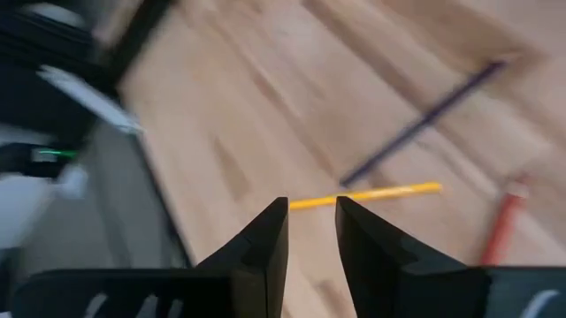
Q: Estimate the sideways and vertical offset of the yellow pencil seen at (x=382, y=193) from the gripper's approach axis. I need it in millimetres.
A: It's 73 millimetres right and 62 millimetres down in the gripper's frame.
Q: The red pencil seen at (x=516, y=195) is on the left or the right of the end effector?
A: Pretty sure it's right.
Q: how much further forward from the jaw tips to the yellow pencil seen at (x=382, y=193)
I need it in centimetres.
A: Around 13.2 centimetres forward.
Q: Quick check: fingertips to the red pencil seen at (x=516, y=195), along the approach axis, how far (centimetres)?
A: Around 8.8 centimetres to go.
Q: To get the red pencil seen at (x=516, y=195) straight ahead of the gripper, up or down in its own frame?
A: For pointing at the red pencil seen at (x=516, y=195), the required vertical shift in the tool frame is down.
